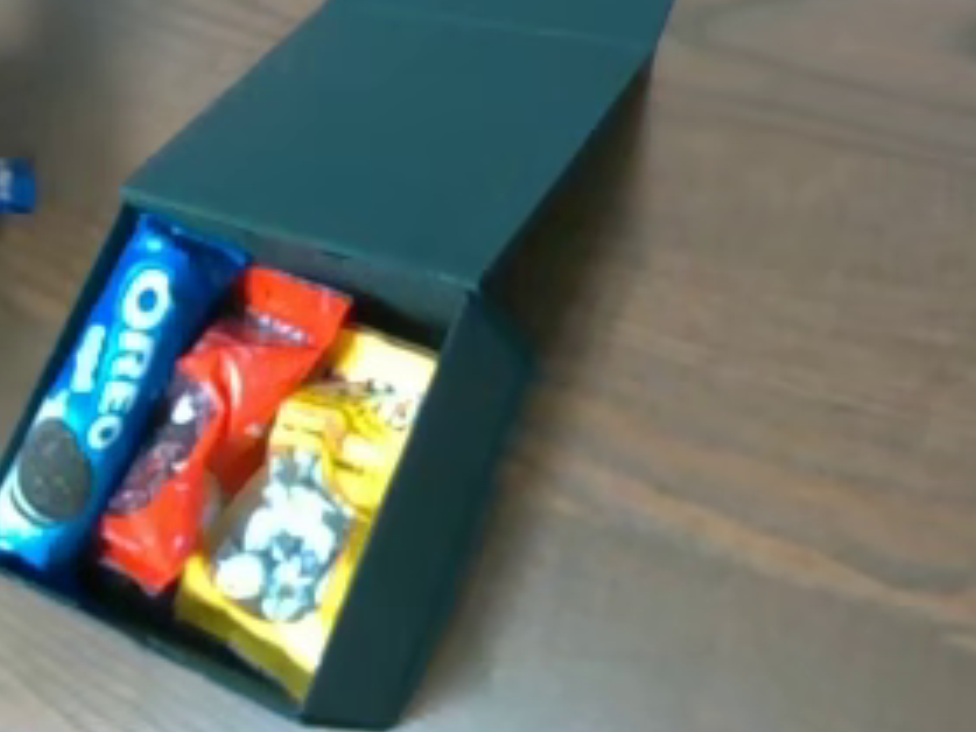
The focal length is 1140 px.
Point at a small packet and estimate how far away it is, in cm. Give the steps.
Position in the image: (176, 267)
Endpoints: (16, 562), (192, 239)
Size in the image = √((192 − 16)² + (562 − 239)²) = 368 px
True size ≈ 16.5 cm
Depth = focal length × true size / size in the image = 1140 × 16.5 / 368 = 51.1 cm
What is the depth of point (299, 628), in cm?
46.7
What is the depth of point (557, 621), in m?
0.480
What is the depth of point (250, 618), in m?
0.478
